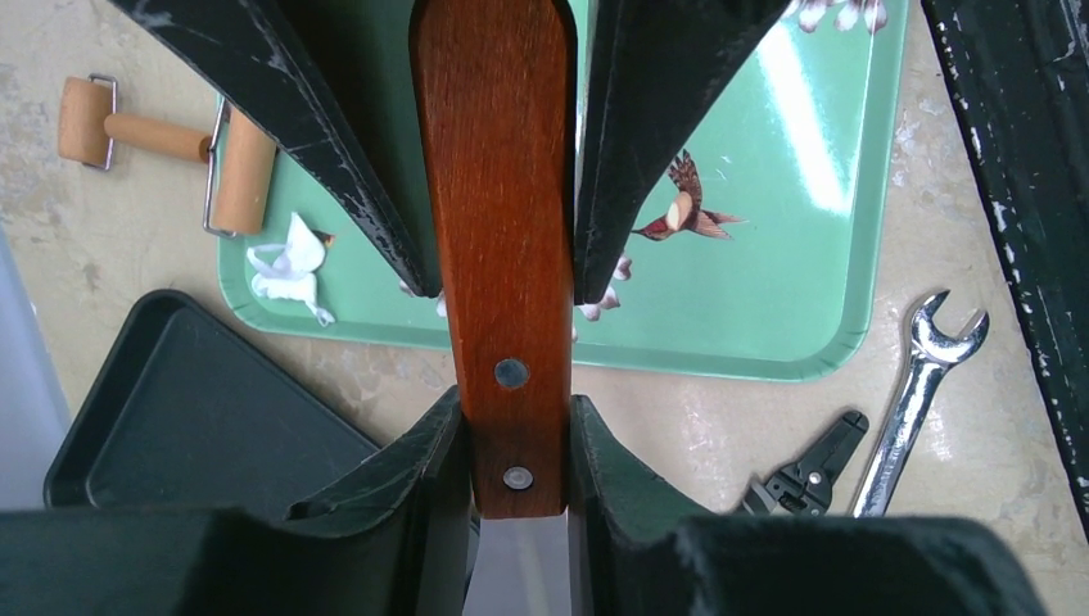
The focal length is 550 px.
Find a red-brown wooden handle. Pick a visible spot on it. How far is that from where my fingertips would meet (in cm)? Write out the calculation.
Where the fingertips would meet: at (523, 403), depth ≈ 14.8 cm
Red-brown wooden handle: at (493, 45), depth ≈ 8.1 cm
Ahead = object depth − fingertip depth = 8.1 − 14.8 = -6.7 cm
Right of the fingertips ≈ -0.1 cm
Down from the fingertips ≈ -6.3 cm
Straight-line distance = √(ahead² + right² + down²) = √((-6.7)² + (-0.1)² + (-6.3)²) = 9.2 cm
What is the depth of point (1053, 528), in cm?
33.3
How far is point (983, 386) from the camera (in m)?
0.333
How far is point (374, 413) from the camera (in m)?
0.413
